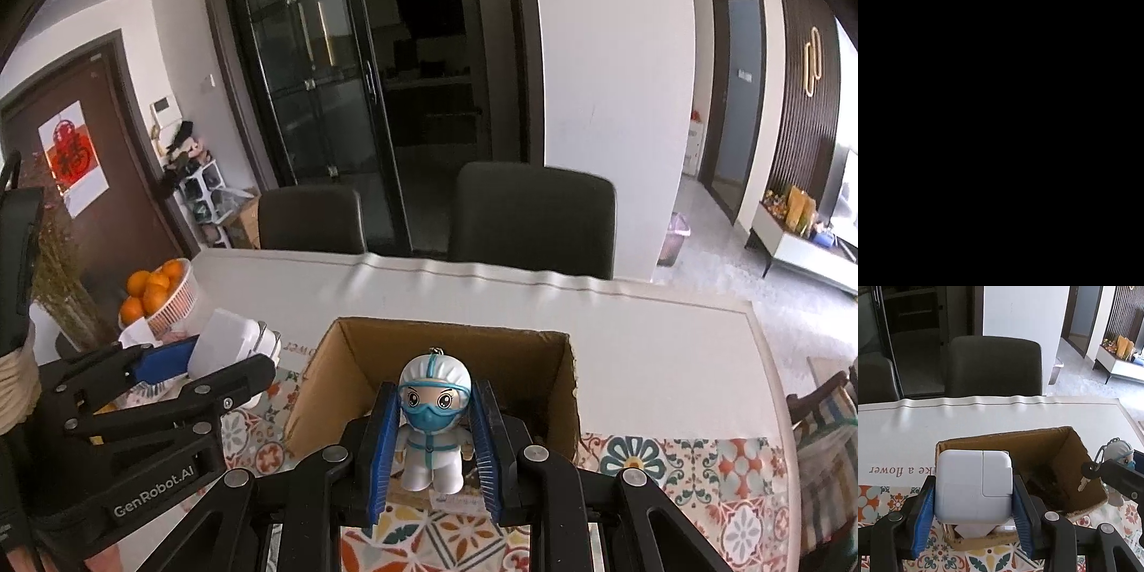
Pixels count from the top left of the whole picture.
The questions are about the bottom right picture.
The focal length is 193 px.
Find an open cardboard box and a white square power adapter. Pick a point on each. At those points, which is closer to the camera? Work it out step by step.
Open cardboard box: at (1056, 444), depth: about 33.6 cm
White square power adapter: at (973, 485), depth: about 10.2 cm
Comparison: 10.2 < 33.6
Answer: white square power adapter
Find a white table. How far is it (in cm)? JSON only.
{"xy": [881, 432], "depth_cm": 50.4}
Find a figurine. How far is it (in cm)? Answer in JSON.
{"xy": [1118, 452], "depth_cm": 11.1}
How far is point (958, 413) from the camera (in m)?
0.552
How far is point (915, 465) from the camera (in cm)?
43.6
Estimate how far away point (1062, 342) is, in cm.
289.3
